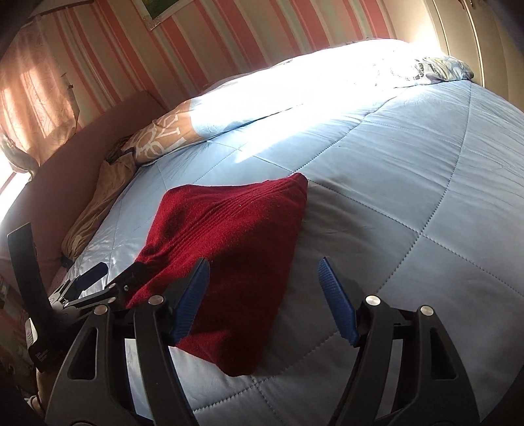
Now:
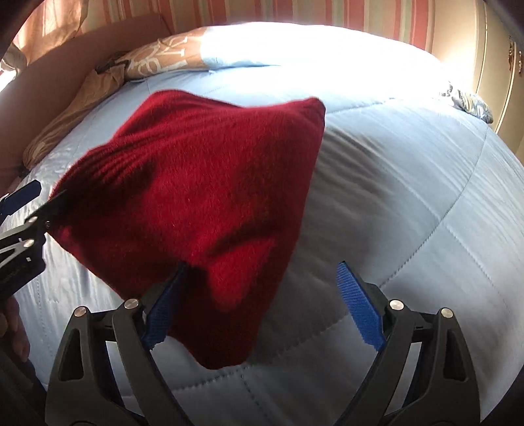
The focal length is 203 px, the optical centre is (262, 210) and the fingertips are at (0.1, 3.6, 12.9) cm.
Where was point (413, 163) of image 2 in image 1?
[390, 180]
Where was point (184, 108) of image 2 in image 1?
[198, 202]
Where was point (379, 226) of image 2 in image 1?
[359, 263]
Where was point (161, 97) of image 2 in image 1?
[177, 195]
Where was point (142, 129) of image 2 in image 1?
[175, 230]
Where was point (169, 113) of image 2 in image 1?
[189, 210]
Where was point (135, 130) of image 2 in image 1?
[170, 233]
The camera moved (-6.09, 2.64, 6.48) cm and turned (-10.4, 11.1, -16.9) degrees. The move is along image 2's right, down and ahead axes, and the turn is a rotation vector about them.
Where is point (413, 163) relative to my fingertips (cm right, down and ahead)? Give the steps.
Same point in image 1: (390, 180)
Lens distortion: too large to triangulate
Depth by eye ≈ 22.2 cm
Right of the camera ≈ 21.4 cm
Down from the camera ≈ -6.7 cm
Offset = (right, down, depth) - fingertips = (21.4, -6.7, 22.2) - (0.1, 3.6, 12.9) = (21.3, -10.3, 9.3) cm
Between the fingers? no
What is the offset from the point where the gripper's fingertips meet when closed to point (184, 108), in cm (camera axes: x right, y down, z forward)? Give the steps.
Same point in image 1: (198, 202)
Lens distortion: too large to triangulate
Depth by eye ≈ 18.2 cm
Right of the camera ≈ -8.2 cm
Down from the camera ≈ -10.6 cm
Offset = (right, down, depth) - fingertips = (-8.2, -10.6, 18.2) - (0.1, 3.6, 12.9) = (-8.3, -14.2, 5.3) cm
Between the fingers? no
